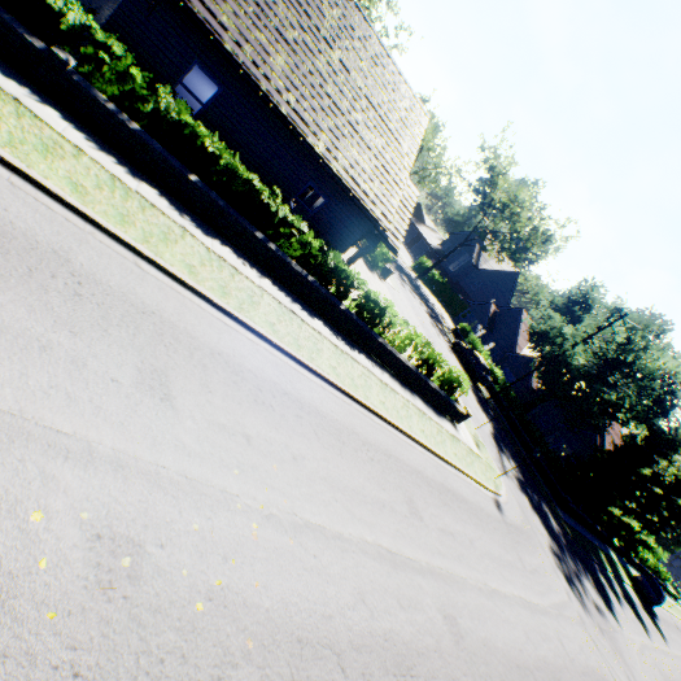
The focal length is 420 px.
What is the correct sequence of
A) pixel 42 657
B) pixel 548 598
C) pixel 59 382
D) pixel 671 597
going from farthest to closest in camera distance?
pixel 671 597 → pixel 548 598 → pixel 59 382 → pixel 42 657

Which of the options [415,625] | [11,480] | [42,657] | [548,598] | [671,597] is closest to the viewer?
[42,657]

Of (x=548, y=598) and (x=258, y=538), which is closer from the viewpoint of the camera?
(x=258, y=538)

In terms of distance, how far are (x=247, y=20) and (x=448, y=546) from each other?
1623 centimetres

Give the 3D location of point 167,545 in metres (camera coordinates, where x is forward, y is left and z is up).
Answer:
(5.31, 2.14, -2.52)

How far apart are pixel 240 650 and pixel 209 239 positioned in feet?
29.6

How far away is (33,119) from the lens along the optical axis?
7838 millimetres

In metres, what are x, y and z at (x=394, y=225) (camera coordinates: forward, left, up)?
(17.11, -2.28, 4.88)

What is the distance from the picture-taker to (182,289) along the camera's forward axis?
8819 millimetres

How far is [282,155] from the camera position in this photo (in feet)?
44.9

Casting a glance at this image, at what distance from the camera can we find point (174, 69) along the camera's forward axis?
11444 mm

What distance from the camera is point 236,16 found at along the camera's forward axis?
1138 cm

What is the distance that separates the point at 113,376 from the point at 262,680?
4366mm

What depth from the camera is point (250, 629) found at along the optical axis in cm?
560

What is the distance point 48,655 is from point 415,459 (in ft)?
37.3

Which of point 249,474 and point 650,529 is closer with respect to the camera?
point 249,474

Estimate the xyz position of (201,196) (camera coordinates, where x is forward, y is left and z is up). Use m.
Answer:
(11.11, 3.83, 4.00)

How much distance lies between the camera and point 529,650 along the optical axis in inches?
481

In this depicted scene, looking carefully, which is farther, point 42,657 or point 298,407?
point 298,407

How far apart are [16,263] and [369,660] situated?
8.09 m

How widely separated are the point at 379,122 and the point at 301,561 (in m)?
15.4

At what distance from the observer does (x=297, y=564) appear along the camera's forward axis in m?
6.92

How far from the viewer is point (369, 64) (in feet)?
51.3
